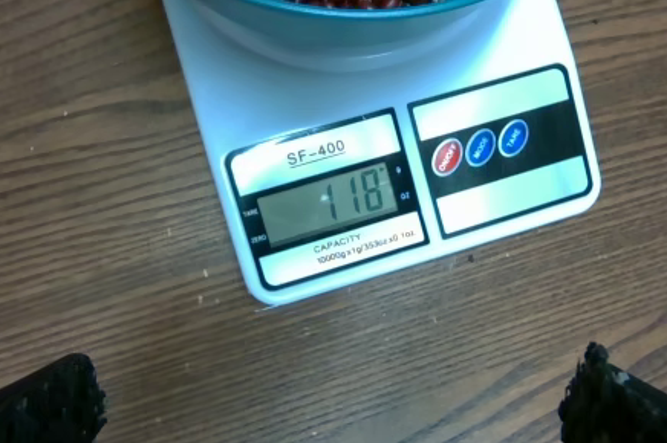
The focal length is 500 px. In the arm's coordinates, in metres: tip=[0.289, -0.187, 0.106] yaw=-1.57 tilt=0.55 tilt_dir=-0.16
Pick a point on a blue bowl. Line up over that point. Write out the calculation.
Blue bowl: at (276, 14)
Where the gripper would land: (316, 312)
Error right in the picture ≈ -0.014 m
Error up in the picture ≈ 0.080 m
Picture right, in the arm's axes = (cos(yaw), sin(yaw)) = (cos(-1.57), sin(-1.57)) = (0.001, -1.000)
Picture up, in the arm's axes = (-sin(yaw), cos(yaw)) = (1.000, 0.001)
Move = error right · picture right + error up · picture up = -0.014 · (0.001, -1.000) + 0.080 · (1.000, 0.001) = (0.080, 0.014) m
Target = tip + move = (0.289, -0.187) + (0.080, 0.014) = (0.369, -0.173) m
Distance to move = √(0.080² + 0.014²) = 0.081 m
Already lined up (within 0.02 m)? 0.081 ≥ 0.02, so no
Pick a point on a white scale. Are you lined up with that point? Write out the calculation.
White scale: at (398, 156)
Where the gripper would land: (316, 312)
Error right in the picture ≈ 0.031 m
Error up in the picture ≈ 0.063 m
Picture right, in the arm's axes = (cos(yaw), sin(yaw)) = (cos(-1.57), sin(-1.57)) = (0.001, -1.000)
Picture up, in the arm's axes = (-sin(yaw), cos(yaw)) = (1.000, 0.001)
Move = error right · picture right + error up · picture up = 0.031 · (0.001, -1.000) + 0.063 · (1.000, 0.001) = (0.063, -0.031) m
Target = tip + move = (0.289, -0.187) + (0.063, -0.031) = (0.352, -0.218) m
Distance to move = √(0.063² + (-0.031)²) = 0.070 m
Lined up (within 0.02 m)? 0.070 ≥ 0.02, so no
